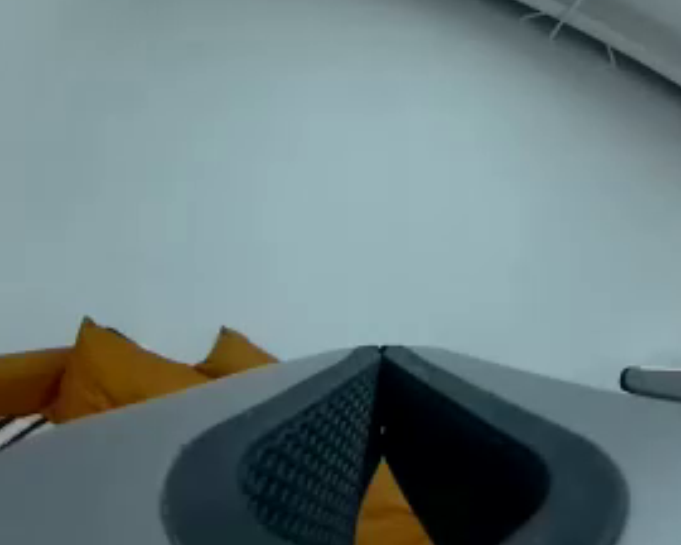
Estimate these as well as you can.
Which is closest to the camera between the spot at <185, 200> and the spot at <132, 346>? The spot at <132, 346>.
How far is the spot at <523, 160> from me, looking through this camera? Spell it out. One hundred thirty-nine centimetres.
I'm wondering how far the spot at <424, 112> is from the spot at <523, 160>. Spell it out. Forty-six centimetres.
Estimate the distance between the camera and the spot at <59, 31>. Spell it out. One hundred twenty-one centimetres.
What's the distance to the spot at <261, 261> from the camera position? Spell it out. One hundred thirty-seven centimetres.
